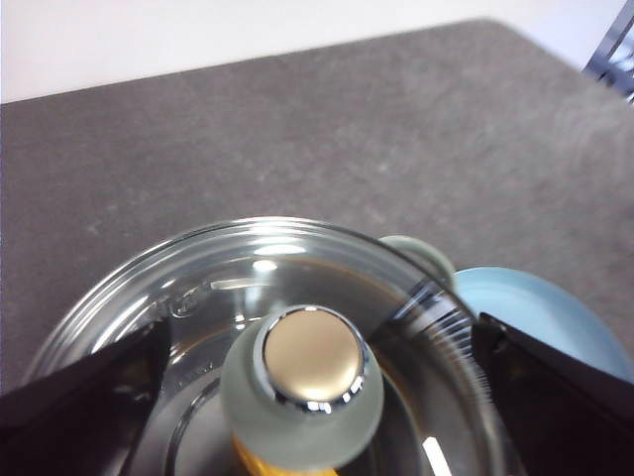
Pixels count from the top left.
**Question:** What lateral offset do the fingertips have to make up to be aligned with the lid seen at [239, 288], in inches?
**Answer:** left by 2.1

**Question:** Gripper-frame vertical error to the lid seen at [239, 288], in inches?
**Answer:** down by 2.2

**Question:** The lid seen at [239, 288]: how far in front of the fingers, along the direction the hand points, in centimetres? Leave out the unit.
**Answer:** 14.0

